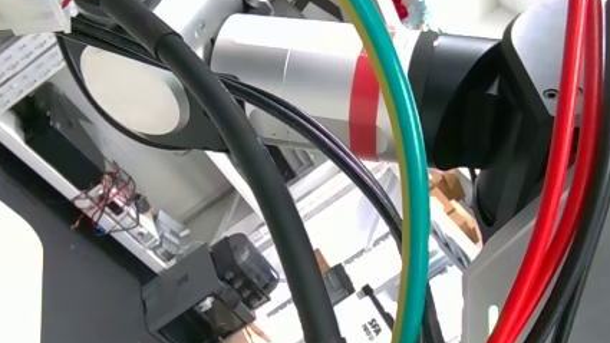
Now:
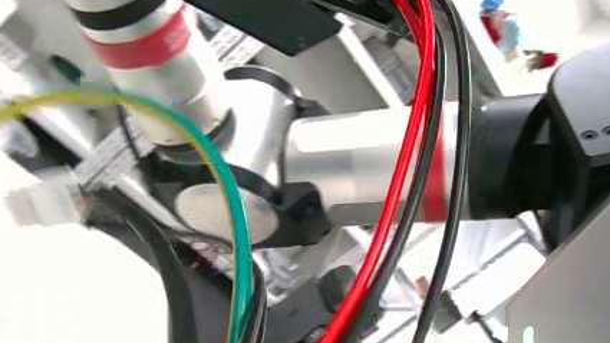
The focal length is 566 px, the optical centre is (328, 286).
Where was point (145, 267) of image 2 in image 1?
[18, 219]
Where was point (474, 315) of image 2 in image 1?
[365, 288]
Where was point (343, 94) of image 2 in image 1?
hidden
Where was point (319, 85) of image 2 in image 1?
hidden
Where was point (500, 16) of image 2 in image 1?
out of view
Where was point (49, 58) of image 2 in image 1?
out of view
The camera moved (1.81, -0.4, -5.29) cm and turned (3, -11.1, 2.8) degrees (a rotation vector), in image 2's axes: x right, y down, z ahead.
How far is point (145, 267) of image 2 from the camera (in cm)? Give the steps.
In image 1: (18, 219)
Lens distortion: small
Without the rotation = (18, 219) rotated by (-3, 11.1, -2.8) degrees = (147, 264)
Shift in y = 264 − 267 = -3 px, too small to triangulate
Depth by eye ≈ 102.2 cm
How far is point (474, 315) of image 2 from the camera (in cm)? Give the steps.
In image 1: (365, 288)
Lens distortion: small
Without the rotation = (365, 288) rotated by (-3, 11.1, -2.8) degrees = (479, 314)
Shift in x = 479 − 474 = 5 px, too small to triangulate
Depth by eye ≈ 321.9 cm
